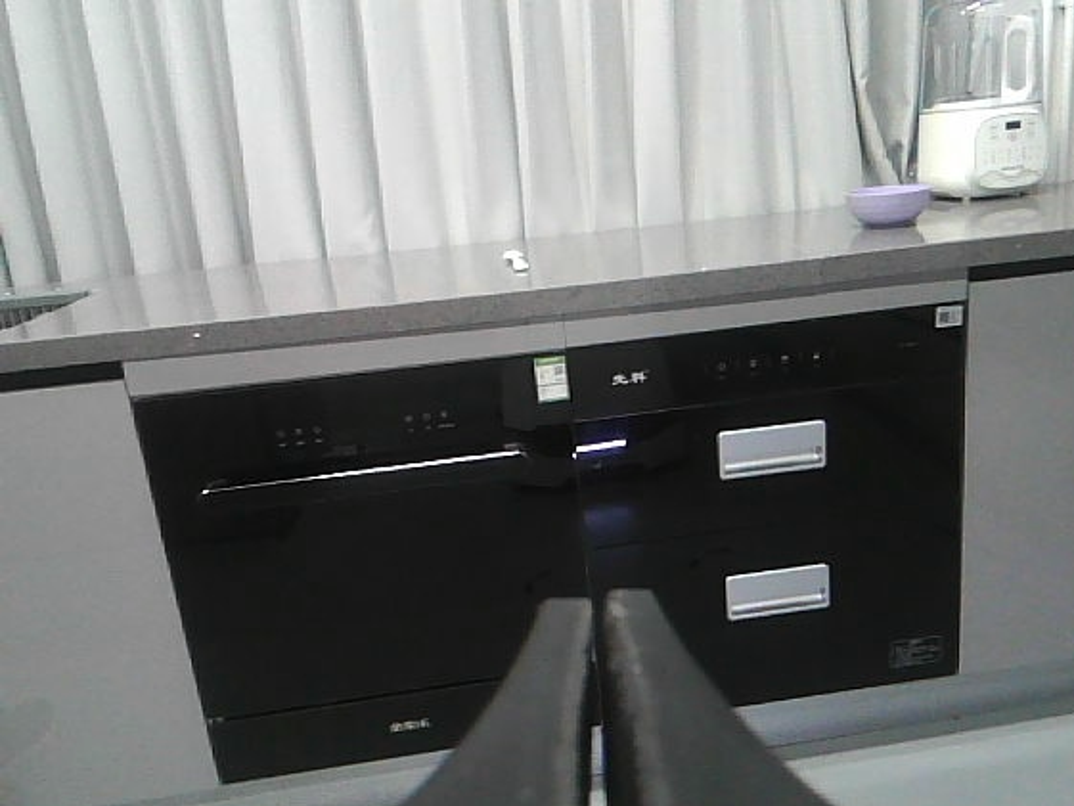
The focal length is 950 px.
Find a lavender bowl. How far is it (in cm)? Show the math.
Pixel: (887, 205)
Opposite edges: (851, 209), (929, 204)
Apparent size = √((929 − 851)² + (209 − 204)²) = 78 px
True size ≈ 12.0 cm
Distance = focal length × true size / apparent size = 950 × 12.0 / 78 = 146.2 cm
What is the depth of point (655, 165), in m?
1.888
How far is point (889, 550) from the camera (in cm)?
149.3
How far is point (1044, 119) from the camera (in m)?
1.751
